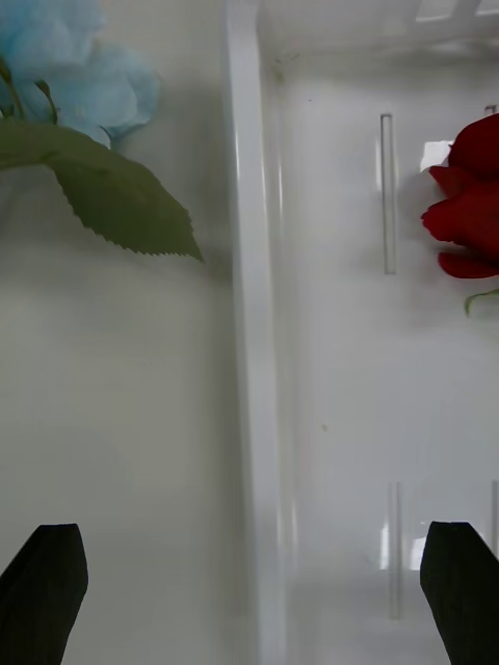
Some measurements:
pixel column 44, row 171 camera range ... 20 cm
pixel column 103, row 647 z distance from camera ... 22 cm
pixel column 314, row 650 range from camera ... 21 cm
